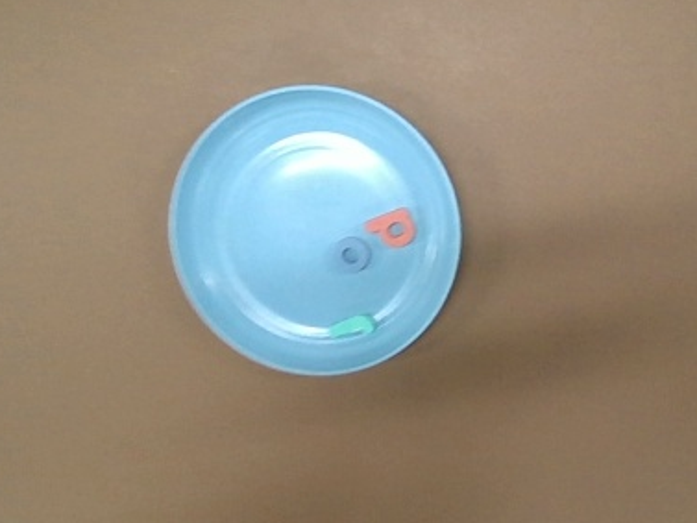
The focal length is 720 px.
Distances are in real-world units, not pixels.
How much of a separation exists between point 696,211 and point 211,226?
339mm

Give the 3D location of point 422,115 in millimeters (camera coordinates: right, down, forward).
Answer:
(51, -100, 494)

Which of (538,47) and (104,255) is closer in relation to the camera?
(538,47)

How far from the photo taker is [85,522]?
57.6 cm

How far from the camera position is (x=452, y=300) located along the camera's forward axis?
0.51 metres

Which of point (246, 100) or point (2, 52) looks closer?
point (246, 100)

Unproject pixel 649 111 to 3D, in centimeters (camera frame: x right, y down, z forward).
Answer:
(20.6, -10.3, 47.5)

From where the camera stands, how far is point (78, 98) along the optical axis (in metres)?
0.52

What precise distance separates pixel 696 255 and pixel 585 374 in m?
0.12

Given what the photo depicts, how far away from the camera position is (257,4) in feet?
1.63

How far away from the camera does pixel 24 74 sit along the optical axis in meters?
0.52

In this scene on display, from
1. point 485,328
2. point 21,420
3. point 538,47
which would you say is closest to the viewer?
point 538,47

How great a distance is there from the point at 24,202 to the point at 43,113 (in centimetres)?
6.5

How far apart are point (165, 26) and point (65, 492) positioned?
1.178ft

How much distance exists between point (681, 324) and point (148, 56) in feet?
1.37

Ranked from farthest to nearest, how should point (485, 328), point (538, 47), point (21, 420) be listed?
point (21, 420), point (485, 328), point (538, 47)

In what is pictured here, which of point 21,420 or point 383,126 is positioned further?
point 21,420

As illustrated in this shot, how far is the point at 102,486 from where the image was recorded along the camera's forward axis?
569 millimetres

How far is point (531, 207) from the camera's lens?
1.625 ft

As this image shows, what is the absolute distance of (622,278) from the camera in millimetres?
496

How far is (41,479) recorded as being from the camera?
1.883ft

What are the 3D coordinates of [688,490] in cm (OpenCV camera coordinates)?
(26.0, 17.5, 51.5)

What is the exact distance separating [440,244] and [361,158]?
8.0cm
